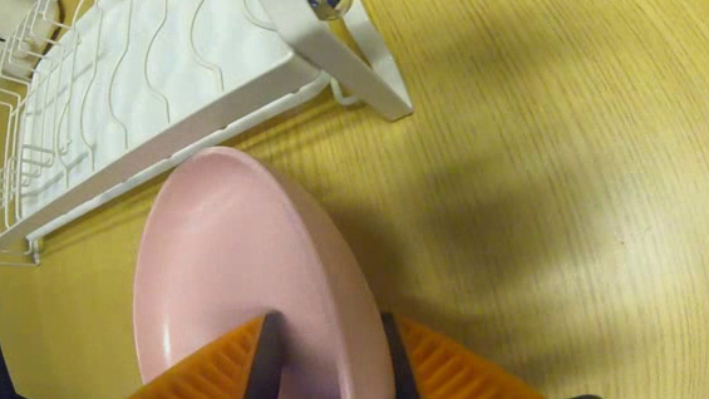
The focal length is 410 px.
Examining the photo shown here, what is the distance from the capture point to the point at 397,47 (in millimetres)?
185

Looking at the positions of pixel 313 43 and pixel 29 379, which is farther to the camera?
pixel 29 379

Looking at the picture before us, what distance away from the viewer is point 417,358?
0.12 meters

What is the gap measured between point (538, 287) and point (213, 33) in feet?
0.80

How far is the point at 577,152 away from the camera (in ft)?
0.47

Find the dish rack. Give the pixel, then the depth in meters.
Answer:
(148,55), 0.262 meters

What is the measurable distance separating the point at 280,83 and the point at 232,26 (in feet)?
0.42

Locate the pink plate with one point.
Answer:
(241,280)

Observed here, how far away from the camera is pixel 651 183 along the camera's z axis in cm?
12.9

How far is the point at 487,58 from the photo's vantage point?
0.16m

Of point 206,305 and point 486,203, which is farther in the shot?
point 206,305

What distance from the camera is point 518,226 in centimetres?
15.1

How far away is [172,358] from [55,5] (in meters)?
0.52

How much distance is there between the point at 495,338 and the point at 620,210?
7.4cm

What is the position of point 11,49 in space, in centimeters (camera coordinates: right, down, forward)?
(-39.3, -18.5, 31.8)

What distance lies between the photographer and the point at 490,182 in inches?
6.22

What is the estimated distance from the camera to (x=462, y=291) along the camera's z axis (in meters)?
0.16

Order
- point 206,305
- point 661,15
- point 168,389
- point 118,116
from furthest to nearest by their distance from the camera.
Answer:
point 118,116
point 206,305
point 661,15
point 168,389

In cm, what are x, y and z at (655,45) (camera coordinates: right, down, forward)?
(13.2, -7.0, 13.0)
